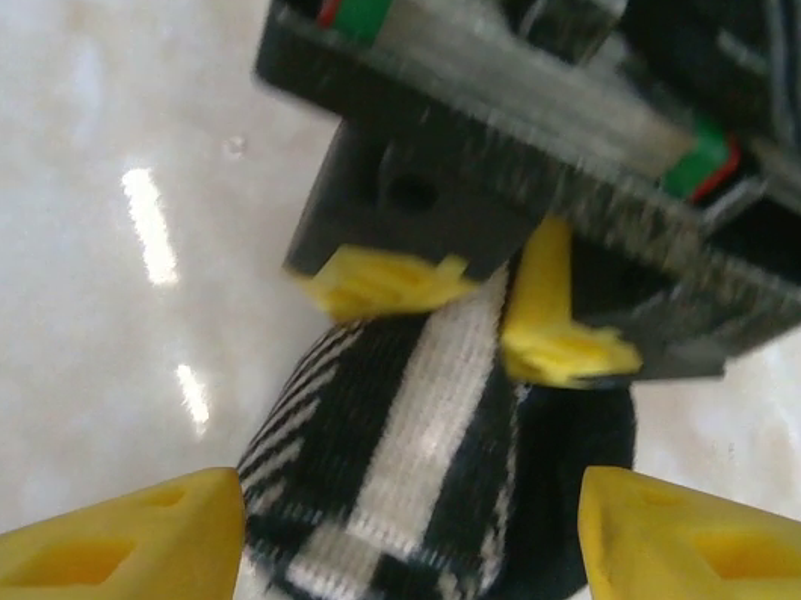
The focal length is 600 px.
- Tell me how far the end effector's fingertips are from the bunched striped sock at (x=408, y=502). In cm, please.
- ~0.1 centimetres
